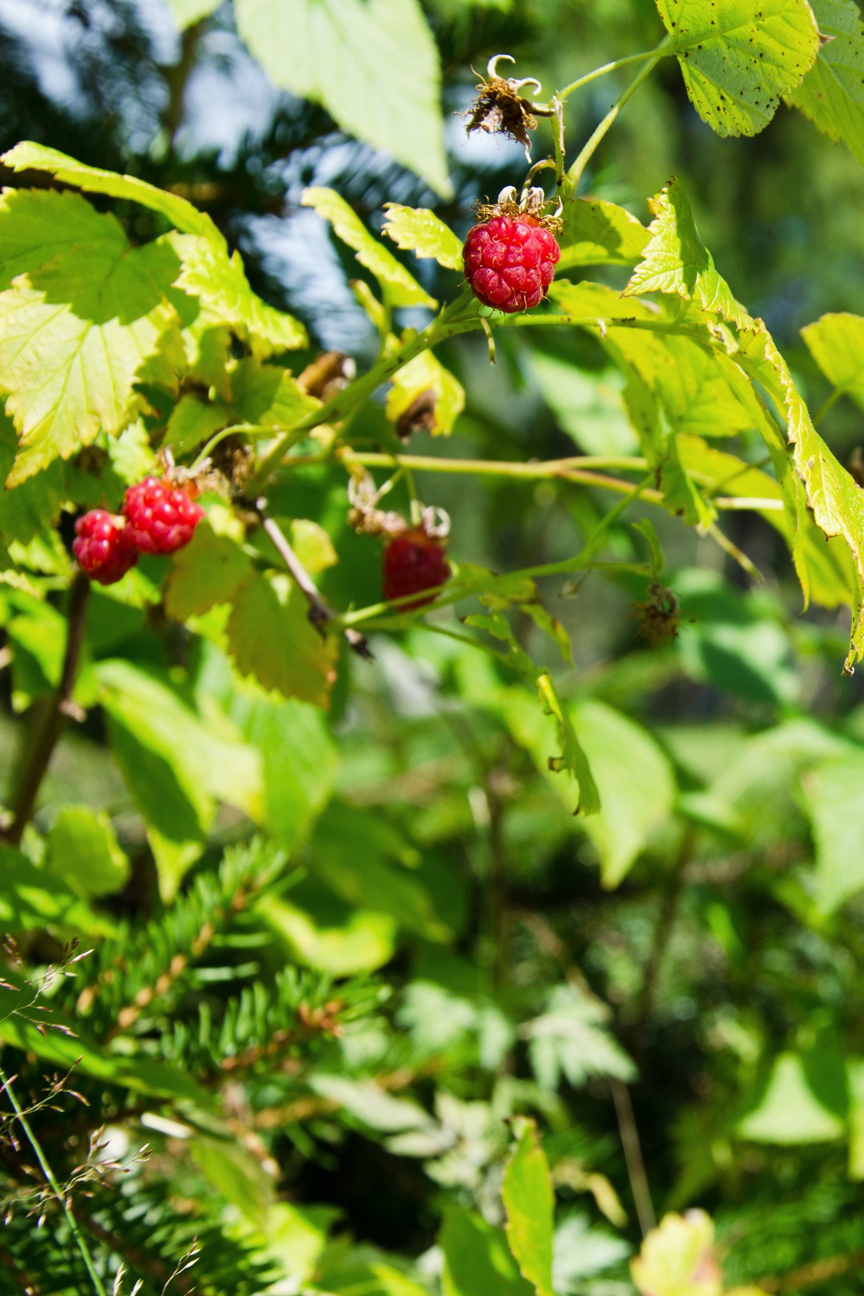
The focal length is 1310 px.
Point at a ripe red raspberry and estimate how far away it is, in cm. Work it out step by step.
Pixel: (510, 262)
Opposite edges: (489, 304), (531, 216)
Size in the image = √((531 - 489)² + (304 - 216)²) = 98 px
Real size ≈ 1.5 cm
Distance from the camera = focal length · real size / size in the image = 1310 · 1.5 / 98 = 20.1 cm
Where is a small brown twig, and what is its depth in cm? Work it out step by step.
Pixel: (309, 586)
Opposite edges: (256, 500), (365, 659)
Size in the image = √((365 - 256)² + (659 - 500)²) = 193 px
Real size ≈ 3.6 cm
Distance from the camera = focal length · real size / size in the image = 1310 · 3.6 / 193 = 24.4 cm
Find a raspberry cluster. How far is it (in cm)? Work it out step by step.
Pixel: (135, 529)
Opposite edges: (78, 560), (191, 499)
Size in the image = √((191 - 78)² + (560 - 499)²) = 128 px
Real size ≈ 2.2 cm
Distance from the camera = focal length · real size / size in the image = 1310 · 2.2 / 128 = 22.5 cm
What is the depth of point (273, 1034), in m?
0.30
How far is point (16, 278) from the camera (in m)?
0.21
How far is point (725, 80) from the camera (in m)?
0.21
